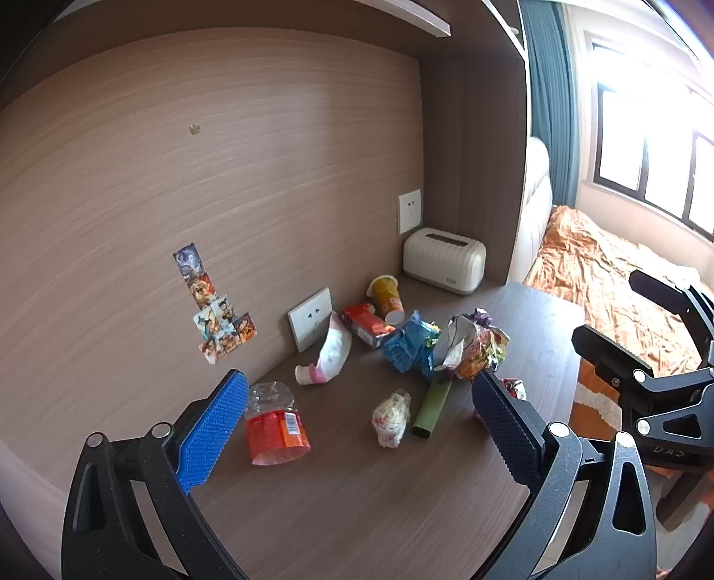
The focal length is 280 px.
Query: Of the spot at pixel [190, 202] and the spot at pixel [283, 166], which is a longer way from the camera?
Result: spot at pixel [283, 166]
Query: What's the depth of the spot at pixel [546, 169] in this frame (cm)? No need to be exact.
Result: 146
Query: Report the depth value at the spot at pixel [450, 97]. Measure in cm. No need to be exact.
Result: 43
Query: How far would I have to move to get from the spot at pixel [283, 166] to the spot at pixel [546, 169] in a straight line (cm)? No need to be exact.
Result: 200
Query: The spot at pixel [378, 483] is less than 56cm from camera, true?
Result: yep
